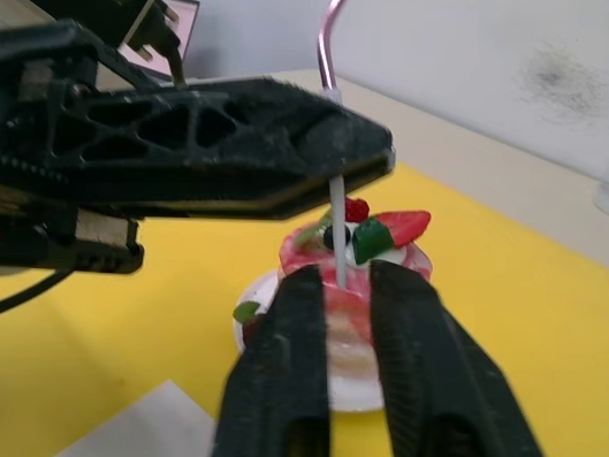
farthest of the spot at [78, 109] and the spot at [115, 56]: The spot at [115, 56].
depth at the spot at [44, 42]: 10.5 cm.
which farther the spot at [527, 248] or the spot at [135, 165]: The spot at [527, 248].
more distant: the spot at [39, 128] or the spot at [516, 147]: The spot at [516, 147].
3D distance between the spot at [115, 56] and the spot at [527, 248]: 38.9 cm.
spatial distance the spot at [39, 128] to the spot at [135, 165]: 2.9 cm.
